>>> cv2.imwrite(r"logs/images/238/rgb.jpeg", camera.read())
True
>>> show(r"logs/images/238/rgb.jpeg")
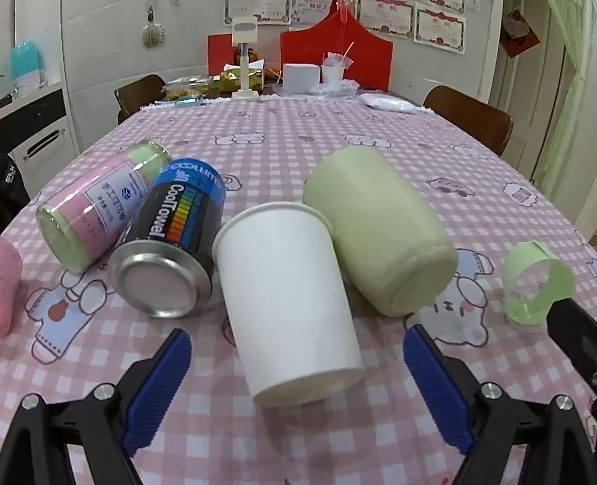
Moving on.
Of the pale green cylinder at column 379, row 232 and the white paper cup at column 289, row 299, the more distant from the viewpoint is the pale green cylinder.
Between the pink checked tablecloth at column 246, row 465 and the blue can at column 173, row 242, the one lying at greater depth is the blue can.
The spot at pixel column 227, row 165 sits 14 inches from the camera.
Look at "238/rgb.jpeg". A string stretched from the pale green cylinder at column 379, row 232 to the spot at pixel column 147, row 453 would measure 7 inches.
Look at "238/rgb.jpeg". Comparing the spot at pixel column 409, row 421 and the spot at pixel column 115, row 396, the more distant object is the spot at pixel column 409, row 421.
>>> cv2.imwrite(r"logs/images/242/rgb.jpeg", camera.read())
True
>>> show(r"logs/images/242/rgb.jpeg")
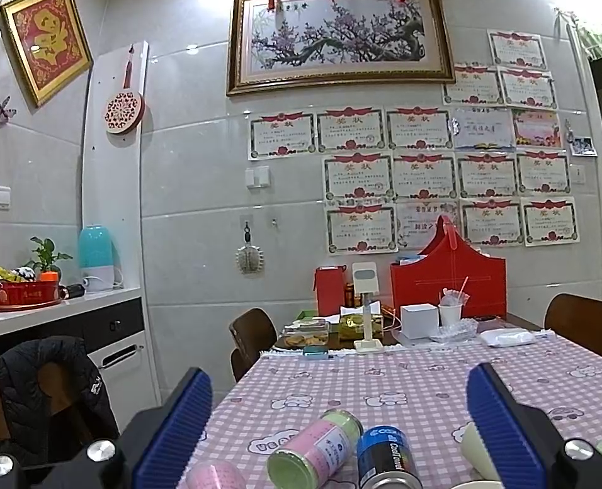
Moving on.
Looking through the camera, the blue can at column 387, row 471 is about 13 inches away.
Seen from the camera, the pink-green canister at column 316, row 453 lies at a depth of 15 inches.
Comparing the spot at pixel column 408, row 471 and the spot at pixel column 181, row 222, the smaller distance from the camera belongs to the spot at pixel column 408, row 471.
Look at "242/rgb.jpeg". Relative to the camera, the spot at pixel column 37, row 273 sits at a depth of 50 inches.
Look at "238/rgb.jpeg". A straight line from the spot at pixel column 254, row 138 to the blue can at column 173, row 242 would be 14 inches long.
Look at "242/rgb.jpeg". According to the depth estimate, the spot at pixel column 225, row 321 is 63 inches from the camera.
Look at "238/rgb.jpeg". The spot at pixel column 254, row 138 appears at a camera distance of 18 inches.
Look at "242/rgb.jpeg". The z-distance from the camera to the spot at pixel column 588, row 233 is 54 inches.
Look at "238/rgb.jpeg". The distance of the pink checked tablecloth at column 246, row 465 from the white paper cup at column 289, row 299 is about 3 inches.
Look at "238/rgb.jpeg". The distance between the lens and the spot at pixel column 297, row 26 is 38 inches.
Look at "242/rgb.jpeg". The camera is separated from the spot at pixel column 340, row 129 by 60 inches.
